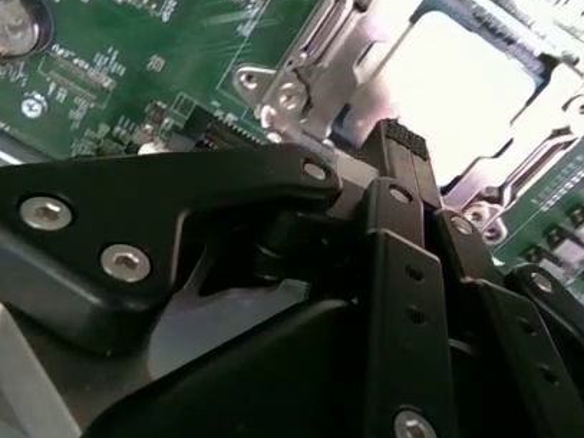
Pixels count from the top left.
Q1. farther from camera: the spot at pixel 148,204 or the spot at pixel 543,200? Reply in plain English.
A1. It's the spot at pixel 543,200.

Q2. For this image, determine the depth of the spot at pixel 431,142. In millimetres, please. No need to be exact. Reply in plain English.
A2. 163 mm from the camera.

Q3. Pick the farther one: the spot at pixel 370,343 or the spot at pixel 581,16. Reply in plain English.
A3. The spot at pixel 581,16 is the more distant one.

